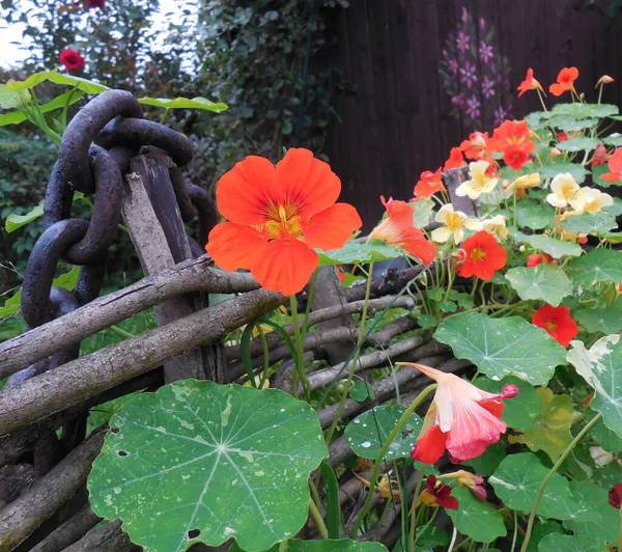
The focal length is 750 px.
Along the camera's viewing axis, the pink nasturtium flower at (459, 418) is 26.8 cm out.
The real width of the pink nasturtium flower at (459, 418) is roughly 4.3 cm.
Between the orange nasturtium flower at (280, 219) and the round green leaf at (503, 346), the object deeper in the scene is the round green leaf.
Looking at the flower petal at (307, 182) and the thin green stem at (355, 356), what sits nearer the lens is the flower petal.
